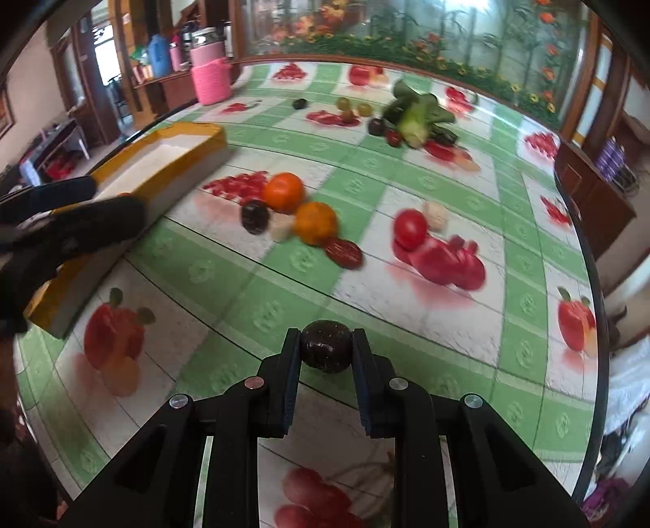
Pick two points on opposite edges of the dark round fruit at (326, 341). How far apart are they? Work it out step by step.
Real size ≈ 2.5 cm
Edges: (326, 319), (326, 373)
Apparent size = 373 − 319 = 54 px
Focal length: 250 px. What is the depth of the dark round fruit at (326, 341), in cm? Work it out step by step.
Depth = focal length × real size / apparent size = 250 × 2.5 / 54 = 11.6 cm
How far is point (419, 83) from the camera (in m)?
0.352
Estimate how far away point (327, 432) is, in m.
0.118
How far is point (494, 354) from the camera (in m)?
0.141
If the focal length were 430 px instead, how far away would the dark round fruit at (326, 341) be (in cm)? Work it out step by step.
Depth = focal length × real size / apparent size = 430 × 2.5 / 54 = 19.9 cm
